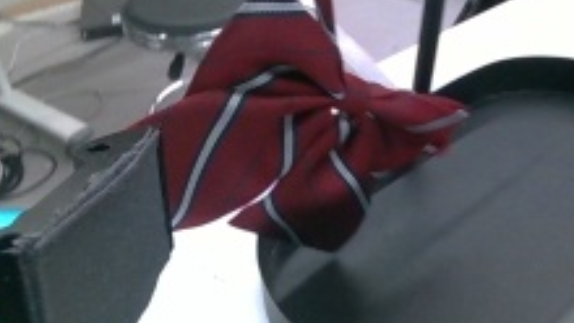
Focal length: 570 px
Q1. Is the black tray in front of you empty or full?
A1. The part of the black tray that is in view is empty.

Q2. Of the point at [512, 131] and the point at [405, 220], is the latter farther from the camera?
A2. nope

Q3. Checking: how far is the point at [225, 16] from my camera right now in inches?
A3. 44.0 inches

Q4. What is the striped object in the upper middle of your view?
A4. It is a dark red tie or bow made of fabric with grey and navy stripes.

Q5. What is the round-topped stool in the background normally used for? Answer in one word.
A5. Sitting

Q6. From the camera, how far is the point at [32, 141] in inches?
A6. 62.7 inches

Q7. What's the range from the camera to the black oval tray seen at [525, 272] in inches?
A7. 11.1 inches

